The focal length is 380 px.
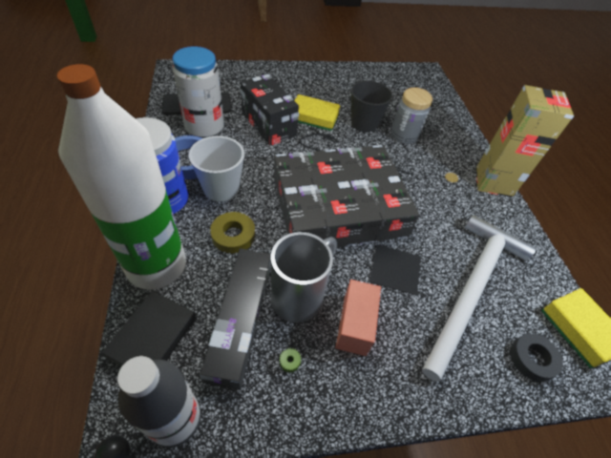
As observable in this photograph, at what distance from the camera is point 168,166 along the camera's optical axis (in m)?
0.57

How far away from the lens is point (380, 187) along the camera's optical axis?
0.64 m

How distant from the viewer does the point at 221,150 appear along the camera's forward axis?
664mm

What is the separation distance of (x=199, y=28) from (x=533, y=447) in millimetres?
2642

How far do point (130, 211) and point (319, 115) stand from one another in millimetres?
485

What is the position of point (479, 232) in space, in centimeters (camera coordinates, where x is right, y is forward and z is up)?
(29.7, 65.4, -0.6)

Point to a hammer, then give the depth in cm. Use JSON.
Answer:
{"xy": [473, 291], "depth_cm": 56.9}

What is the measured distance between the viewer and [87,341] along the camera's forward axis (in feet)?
3.84

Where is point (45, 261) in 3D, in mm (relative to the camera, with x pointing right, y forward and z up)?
(-895, 1322, -113)

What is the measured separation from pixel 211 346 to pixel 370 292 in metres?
0.22

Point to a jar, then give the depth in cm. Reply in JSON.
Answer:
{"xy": [199, 91], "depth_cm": 68.1}

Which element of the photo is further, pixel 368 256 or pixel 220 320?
pixel 368 256

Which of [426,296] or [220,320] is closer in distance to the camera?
[220,320]

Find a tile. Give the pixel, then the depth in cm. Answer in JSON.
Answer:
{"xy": [395, 269], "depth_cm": 60.9}

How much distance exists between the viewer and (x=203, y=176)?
613 millimetres

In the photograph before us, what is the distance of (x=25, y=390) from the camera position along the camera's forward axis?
42.22 inches

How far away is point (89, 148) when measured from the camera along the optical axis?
0.36 m

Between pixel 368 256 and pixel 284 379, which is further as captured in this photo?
pixel 368 256

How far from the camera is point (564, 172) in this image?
184.1 centimetres

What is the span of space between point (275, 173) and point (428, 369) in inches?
15.58
